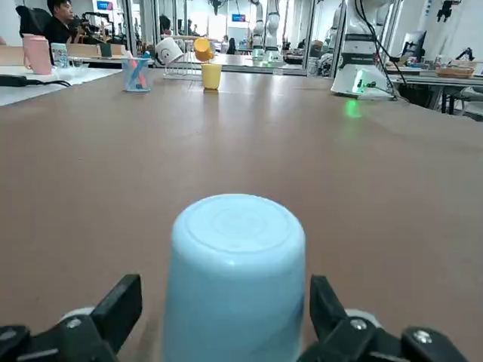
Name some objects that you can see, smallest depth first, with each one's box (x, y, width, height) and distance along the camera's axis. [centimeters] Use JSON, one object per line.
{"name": "light blue cup", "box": [162, 195, 143, 167], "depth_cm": 10.9}
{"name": "light blue cup", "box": [122, 58, 30, 34], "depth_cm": 90.7}
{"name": "yellow cup", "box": [202, 63, 20, 27], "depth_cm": 103.3}
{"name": "pink pitcher", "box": [23, 34, 29, 41], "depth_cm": 118.1}
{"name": "white mug", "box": [155, 38, 28, 28], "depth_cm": 122.0}
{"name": "yellow cup", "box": [193, 38, 21, 24], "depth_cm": 123.3}

